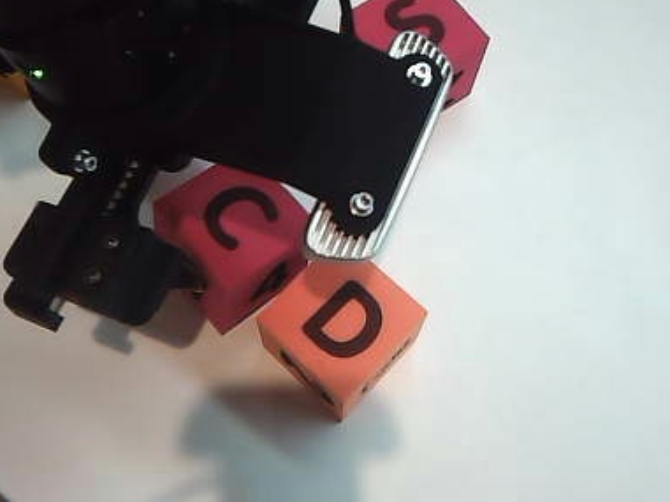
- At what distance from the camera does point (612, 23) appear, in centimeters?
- It's roughly 43.6 centimeters from the lens.
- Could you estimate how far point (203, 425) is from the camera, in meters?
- Somewhere near 0.361 meters.
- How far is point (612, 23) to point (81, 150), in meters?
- Somewhere around 0.312 meters.
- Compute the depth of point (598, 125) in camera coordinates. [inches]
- 16.3 inches or so.
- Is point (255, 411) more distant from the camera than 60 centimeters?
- Nope
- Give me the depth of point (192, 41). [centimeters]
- The camera is 23.3 centimeters from point (192, 41).
